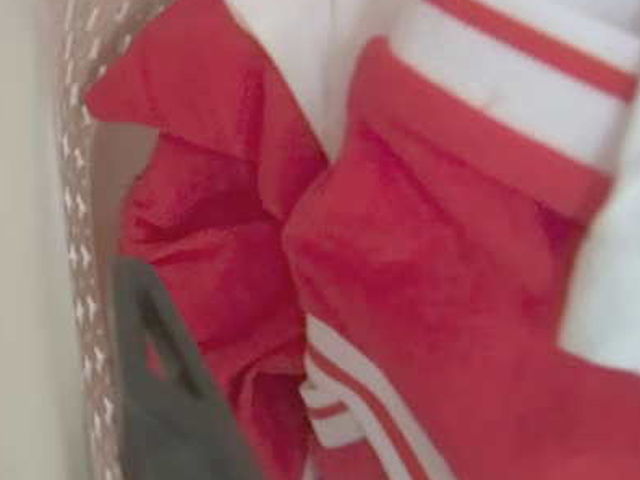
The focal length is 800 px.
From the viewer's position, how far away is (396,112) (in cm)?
13.8

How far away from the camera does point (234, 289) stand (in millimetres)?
174

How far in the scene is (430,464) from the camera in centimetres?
15.9

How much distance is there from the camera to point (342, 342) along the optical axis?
168mm

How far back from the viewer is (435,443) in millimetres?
154

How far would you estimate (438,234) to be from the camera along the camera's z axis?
15.1cm

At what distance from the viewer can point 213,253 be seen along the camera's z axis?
172 millimetres

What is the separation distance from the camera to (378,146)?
5.99 inches

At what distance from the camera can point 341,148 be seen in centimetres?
15.8
